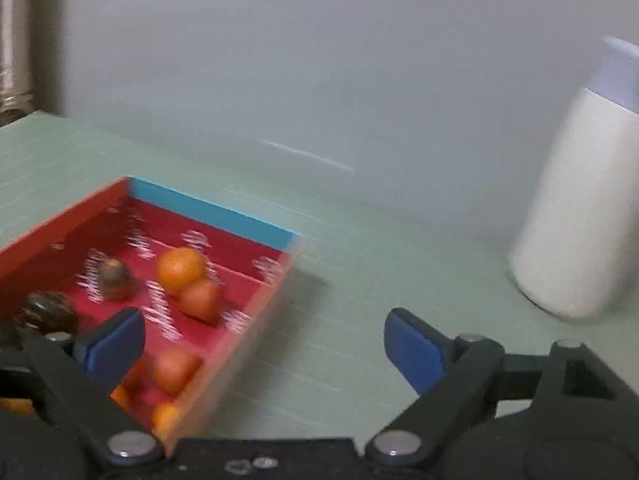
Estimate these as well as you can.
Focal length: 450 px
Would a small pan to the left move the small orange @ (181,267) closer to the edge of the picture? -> No.
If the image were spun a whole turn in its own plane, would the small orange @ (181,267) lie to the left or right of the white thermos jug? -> Left.
